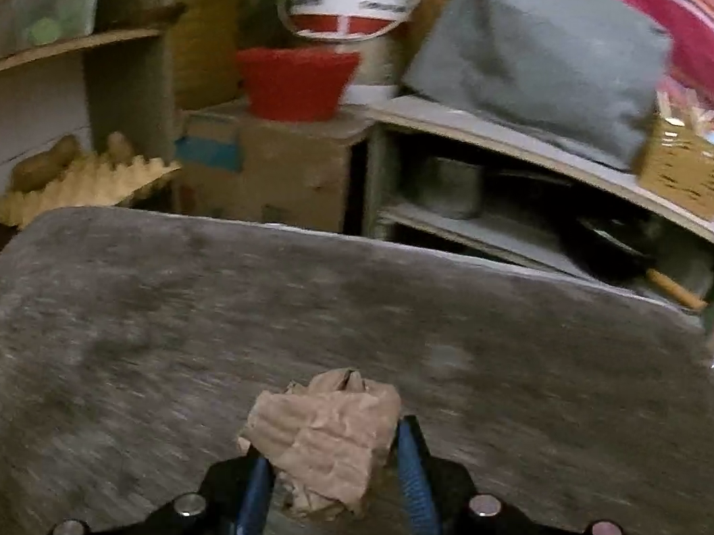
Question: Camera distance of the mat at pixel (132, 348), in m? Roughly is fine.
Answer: 0.26 metres.

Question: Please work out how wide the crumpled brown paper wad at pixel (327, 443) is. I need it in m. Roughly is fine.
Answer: 0.04 metres.

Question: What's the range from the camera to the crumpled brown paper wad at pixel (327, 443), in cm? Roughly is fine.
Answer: 11 centimetres.

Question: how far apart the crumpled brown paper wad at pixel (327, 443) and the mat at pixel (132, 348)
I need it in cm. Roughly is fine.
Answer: 20 centimetres.

